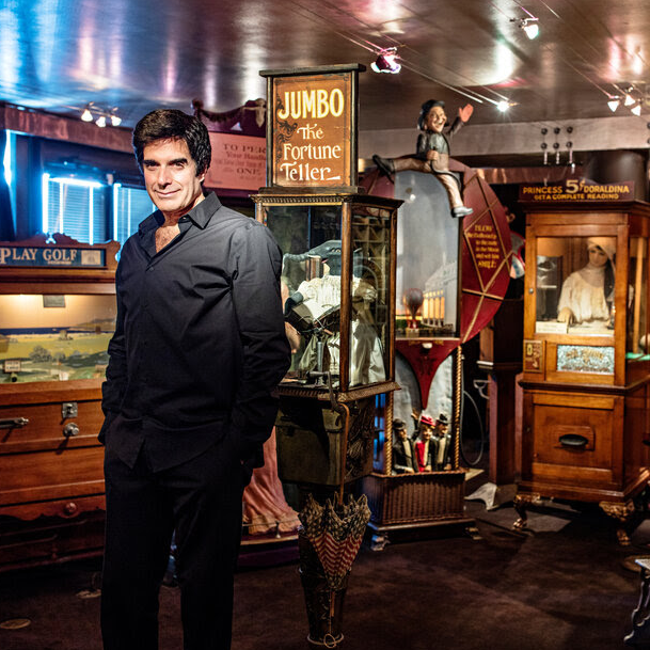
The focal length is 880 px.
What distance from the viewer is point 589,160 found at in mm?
7498

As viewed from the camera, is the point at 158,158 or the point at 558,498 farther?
the point at 558,498

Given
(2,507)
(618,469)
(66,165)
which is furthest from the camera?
(66,165)

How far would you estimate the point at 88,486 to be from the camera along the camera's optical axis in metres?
4.32

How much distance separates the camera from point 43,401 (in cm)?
418

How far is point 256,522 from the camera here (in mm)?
4718

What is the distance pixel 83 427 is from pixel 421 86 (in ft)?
12.1

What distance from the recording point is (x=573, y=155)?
789 centimetres

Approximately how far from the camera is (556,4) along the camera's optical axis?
4568 millimetres

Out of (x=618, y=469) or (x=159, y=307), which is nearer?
(x=159, y=307)

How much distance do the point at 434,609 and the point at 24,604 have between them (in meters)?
1.93

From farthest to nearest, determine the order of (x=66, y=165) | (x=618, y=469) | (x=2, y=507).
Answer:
(x=66, y=165)
(x=618, y=469)
(x=2, y=507)

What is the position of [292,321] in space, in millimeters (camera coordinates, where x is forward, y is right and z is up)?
(3279, -119, 12)

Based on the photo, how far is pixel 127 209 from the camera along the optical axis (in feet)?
33.3

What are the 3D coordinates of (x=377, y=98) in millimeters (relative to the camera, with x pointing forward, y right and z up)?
(6905, 409, 1770)

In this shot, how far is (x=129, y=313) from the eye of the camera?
2369mm

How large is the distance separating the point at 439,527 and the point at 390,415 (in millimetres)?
796

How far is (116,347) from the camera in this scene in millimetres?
2454

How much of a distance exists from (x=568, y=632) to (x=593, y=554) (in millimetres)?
1332

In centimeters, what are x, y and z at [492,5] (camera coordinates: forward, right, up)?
(457, 87, 165)

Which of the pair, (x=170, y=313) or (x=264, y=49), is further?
(x=264, y=49)

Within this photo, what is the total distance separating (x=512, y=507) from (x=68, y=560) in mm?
3154

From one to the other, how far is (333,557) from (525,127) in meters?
5.51
